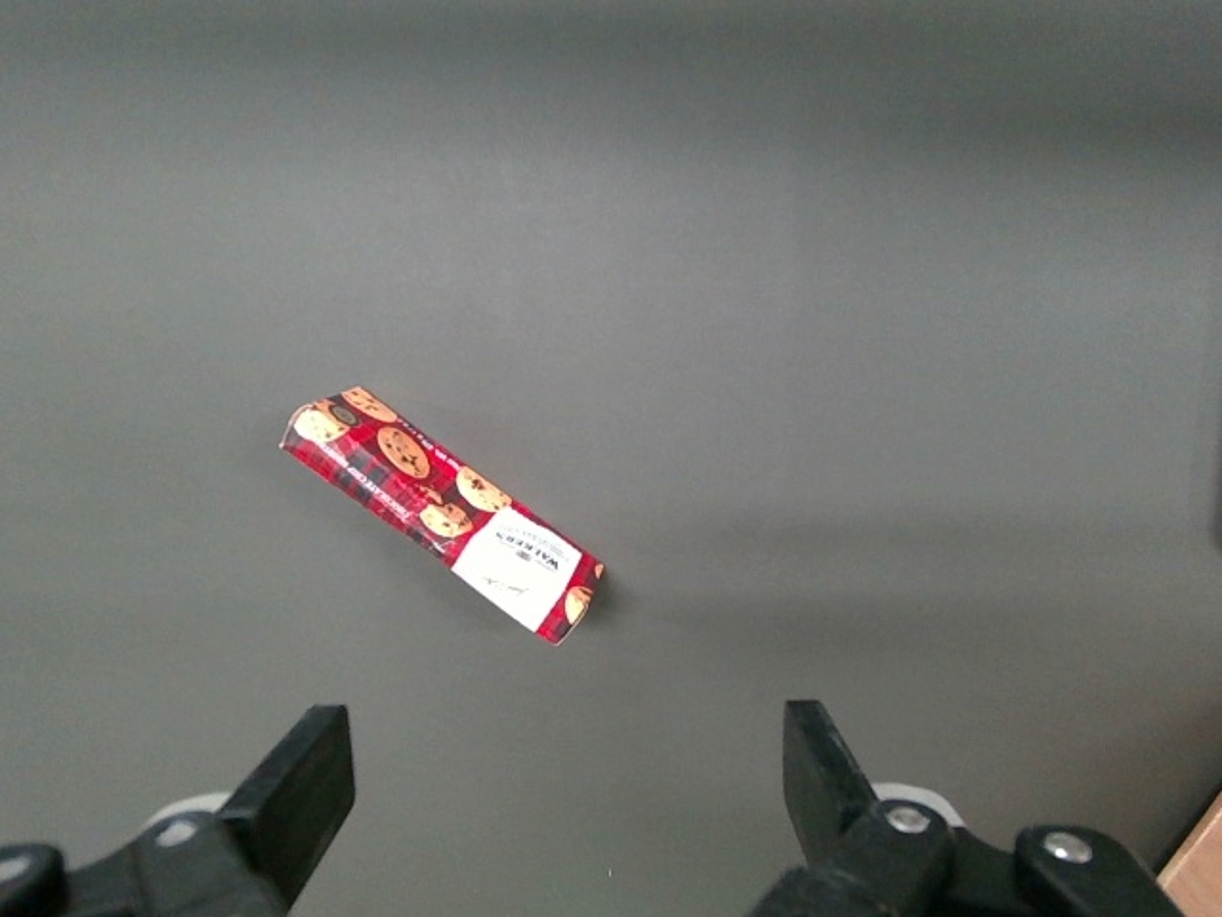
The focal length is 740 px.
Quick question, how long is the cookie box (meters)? 0.240m
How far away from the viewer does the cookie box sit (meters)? 0.487m
